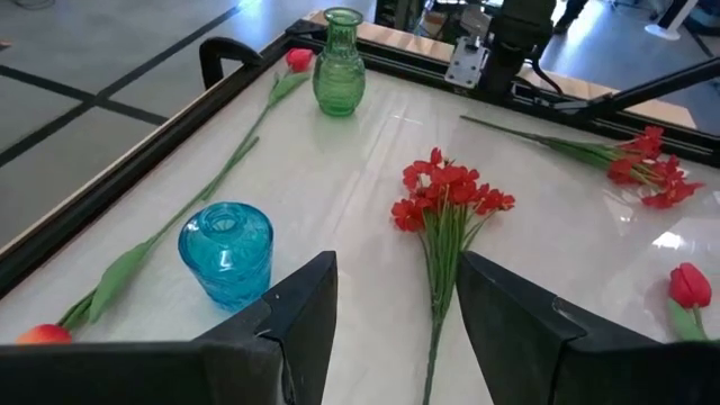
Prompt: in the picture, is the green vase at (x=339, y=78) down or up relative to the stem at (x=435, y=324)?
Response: Up.

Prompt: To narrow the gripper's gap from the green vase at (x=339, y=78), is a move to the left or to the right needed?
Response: Left.

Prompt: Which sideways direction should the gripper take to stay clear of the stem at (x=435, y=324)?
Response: Left.

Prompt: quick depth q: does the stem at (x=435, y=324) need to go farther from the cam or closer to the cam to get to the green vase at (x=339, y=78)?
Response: Farther.

